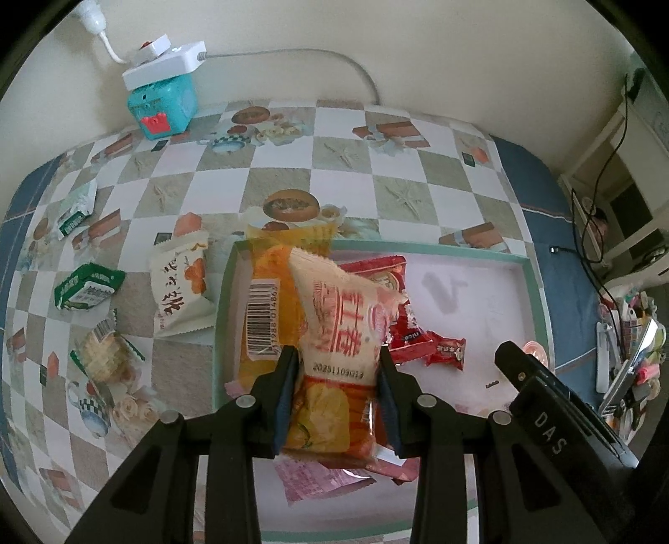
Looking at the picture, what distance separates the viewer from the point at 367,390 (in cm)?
9.8

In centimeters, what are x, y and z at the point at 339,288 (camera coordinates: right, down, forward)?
(0.3, 0.0, 11.3)

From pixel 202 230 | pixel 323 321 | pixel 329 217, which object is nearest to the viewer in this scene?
pixel 323 321

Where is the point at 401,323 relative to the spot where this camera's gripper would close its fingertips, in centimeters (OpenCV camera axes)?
(4.6, -1.1, 3.5)

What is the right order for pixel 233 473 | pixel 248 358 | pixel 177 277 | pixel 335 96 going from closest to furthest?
pixel 233 473, pixel 248 358, pixel 177 277, pixel 335 96

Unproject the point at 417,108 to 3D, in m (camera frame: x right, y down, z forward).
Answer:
(0.134, -0.285, 0.320)

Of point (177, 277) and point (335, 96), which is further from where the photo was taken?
point (335, 96)

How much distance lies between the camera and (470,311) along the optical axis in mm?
218

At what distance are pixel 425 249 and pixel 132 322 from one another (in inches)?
10.71

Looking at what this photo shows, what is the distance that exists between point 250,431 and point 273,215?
199mm

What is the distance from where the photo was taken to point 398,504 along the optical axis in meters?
0.155

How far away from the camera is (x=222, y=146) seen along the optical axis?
0.257 m

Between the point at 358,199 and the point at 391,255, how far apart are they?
0.074m

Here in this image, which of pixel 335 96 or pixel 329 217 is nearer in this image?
pixel 329 217

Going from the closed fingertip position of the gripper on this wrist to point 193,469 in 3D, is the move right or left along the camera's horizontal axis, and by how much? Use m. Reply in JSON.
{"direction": "left", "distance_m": 0.045}

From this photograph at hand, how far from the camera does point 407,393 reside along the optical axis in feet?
0.280

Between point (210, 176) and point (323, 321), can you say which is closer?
point (323, 321)

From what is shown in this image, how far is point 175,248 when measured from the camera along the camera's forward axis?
0.633ft

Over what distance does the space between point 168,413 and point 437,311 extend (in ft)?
0.691

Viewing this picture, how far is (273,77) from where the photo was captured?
0.865 feet

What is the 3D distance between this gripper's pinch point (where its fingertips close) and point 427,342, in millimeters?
80

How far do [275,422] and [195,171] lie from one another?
0.916ft

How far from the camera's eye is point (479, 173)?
290 mm

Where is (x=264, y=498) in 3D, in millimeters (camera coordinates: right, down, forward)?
(-55, 167, 147)

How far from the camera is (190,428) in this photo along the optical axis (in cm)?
6.7

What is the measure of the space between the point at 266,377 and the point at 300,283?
45mm

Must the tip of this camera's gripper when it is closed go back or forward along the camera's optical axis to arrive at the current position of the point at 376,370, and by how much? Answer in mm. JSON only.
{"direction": "back", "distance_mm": 29}
